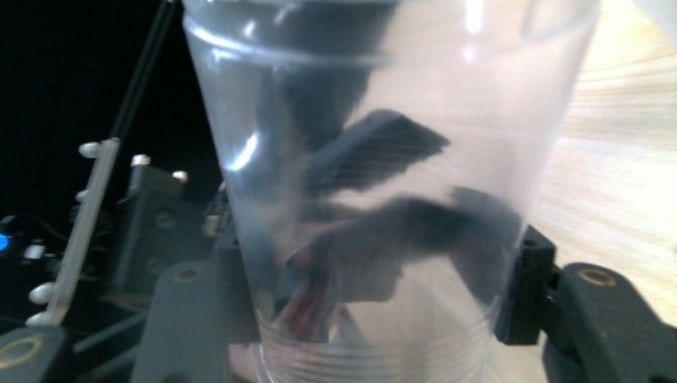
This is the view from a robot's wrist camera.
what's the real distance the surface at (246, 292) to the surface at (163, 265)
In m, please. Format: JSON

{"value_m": 0.090}

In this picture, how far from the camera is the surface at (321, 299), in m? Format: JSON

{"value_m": 0.066}

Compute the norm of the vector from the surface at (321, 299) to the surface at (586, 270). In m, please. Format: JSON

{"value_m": 0.054}

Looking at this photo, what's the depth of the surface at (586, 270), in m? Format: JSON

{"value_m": 0.070}

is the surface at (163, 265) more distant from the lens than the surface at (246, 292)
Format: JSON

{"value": true}

